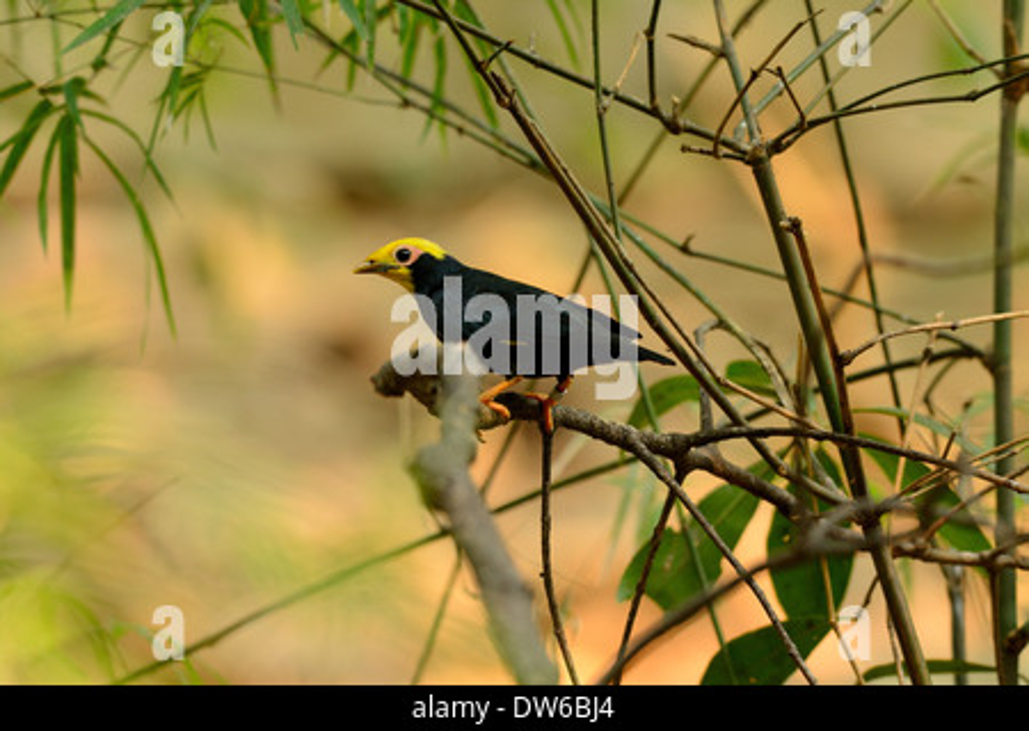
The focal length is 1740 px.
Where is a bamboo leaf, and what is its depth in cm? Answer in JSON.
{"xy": [145, 231], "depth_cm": 105.5}
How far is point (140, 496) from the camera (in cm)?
87.5
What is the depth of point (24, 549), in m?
0.863
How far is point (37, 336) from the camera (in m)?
0.960
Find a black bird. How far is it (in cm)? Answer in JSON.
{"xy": [506, 320], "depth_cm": 105.4}
